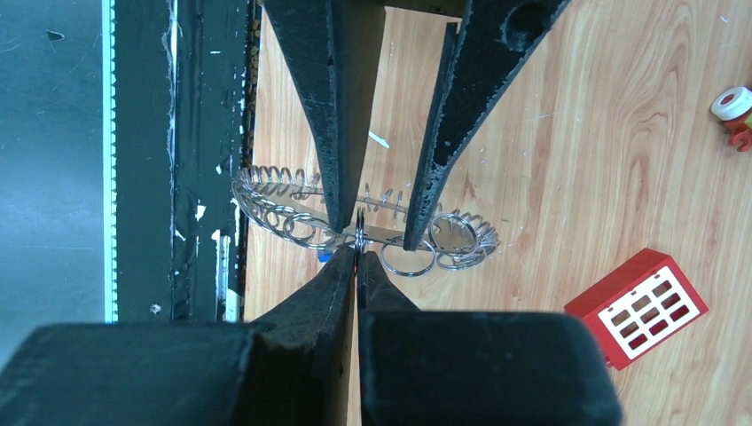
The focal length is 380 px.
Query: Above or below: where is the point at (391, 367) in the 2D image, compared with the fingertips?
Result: below
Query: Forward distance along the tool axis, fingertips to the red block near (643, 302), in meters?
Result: 0.071 m
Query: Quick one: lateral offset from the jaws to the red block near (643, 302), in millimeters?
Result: 246 mm right
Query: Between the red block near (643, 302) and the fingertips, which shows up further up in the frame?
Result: the fingertips
